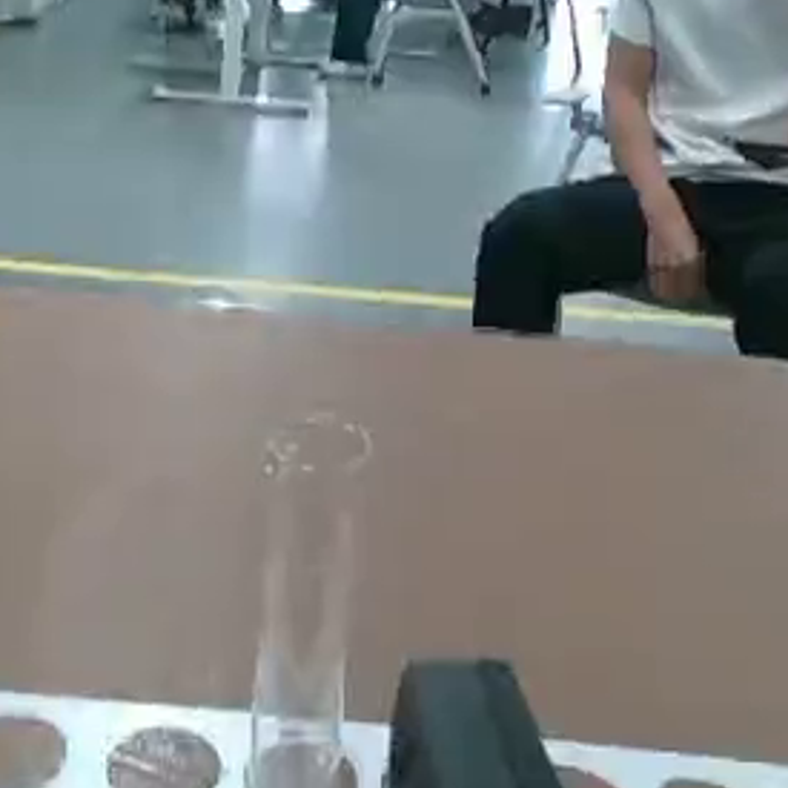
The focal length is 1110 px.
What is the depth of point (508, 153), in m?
4.122
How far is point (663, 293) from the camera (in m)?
1.624
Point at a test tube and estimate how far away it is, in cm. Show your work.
Position in the image: (316, 457)
Edge pixels: (261, 616), (347, 620)
Size in the image = sqrt((347 - 261)^2 + (620 - 616)^2) = 86 px
Actual size ≈ 1.5 cm
Distance from the camera = focal length * actual size / size in the image = 1110 * 1.5 / 86 = 19.4 cm
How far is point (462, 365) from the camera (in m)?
0.638
